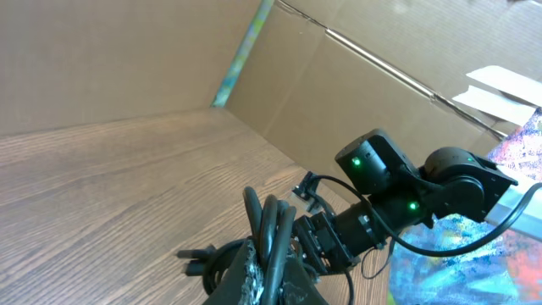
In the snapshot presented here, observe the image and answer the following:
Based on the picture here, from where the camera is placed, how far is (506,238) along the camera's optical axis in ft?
2.688

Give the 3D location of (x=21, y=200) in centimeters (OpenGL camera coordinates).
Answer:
(-39.8, -7.5, -43.3)

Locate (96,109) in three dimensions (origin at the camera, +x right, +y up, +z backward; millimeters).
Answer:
(-413, 101, -642)

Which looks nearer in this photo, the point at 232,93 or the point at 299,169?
the point at 299,169

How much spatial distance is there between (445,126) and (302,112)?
44.2cm

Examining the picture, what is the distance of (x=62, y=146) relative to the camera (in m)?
0.557

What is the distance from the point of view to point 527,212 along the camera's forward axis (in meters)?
0.295

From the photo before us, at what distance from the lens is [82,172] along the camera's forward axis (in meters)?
0.530

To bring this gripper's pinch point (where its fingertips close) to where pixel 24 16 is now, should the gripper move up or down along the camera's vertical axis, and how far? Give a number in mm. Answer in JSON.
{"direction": "up", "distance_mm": 250}

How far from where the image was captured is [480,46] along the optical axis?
2.377ft

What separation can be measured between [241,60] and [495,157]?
86.6 cm

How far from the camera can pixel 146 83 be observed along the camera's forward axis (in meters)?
0.721

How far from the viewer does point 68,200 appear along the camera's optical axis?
471 mm

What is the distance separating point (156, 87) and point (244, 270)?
30.86 inches

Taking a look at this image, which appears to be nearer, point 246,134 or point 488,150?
point 488,150

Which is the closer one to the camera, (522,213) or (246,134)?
(522,213)

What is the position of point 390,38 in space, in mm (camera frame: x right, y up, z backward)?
(352, 339, -810)

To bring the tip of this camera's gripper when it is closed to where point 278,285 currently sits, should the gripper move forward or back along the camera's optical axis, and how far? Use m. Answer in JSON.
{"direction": "back", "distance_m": 0.022}

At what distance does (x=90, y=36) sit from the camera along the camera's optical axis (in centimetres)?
53.0

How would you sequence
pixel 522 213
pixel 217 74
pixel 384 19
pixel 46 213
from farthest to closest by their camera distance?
1. pixel 217 74
2. pixel 384 19
3. pixel 46 213
4. pixel 522 213

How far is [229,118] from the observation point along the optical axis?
3.481 ft

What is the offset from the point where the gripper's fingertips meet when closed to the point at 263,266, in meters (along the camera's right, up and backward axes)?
(-0.001, 0.002, 0.019)

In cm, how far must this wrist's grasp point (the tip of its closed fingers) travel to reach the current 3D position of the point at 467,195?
29.2

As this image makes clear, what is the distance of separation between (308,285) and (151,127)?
78.2 cm

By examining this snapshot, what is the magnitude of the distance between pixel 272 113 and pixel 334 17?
14.99 inches

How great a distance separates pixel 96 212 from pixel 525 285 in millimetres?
1162

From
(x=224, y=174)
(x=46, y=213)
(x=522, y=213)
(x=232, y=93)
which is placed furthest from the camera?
(x=232, y=93)
